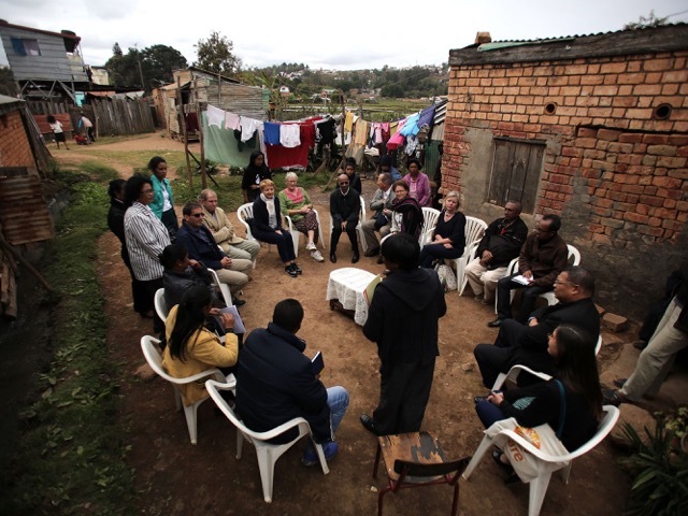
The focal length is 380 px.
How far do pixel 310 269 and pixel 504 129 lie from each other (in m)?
3.57

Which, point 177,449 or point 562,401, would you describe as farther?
point 177,449

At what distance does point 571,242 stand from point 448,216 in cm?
157

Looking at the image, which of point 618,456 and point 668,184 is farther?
point 668,184

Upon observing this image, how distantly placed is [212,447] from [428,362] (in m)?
1.86

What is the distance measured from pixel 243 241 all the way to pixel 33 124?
30.1ft

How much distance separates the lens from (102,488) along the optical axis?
2.58m

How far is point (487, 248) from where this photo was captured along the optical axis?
199 inches

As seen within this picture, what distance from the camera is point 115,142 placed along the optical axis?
60.9ft

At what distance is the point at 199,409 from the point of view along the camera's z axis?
341 centimetres

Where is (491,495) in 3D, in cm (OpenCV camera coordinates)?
(105, 169, 269)

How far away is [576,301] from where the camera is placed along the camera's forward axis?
9.59ft

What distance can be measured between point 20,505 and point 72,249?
15.8ft

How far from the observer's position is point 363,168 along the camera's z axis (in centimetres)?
1294

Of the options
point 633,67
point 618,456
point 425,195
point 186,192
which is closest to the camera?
point 618,456

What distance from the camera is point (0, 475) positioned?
2665 mm

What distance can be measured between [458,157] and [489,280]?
2136 millimetres

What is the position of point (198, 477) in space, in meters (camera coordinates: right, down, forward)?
(-1.07, 1.62, 2.76)

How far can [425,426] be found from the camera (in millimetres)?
3287

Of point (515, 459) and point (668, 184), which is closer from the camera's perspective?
point (515, 459)

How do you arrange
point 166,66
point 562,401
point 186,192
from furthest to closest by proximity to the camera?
1. point 166,66
2. point 186,192
3. point 562,401

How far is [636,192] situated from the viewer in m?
4.20

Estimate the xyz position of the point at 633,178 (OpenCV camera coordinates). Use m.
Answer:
(3.22, -0.88, 4.19)
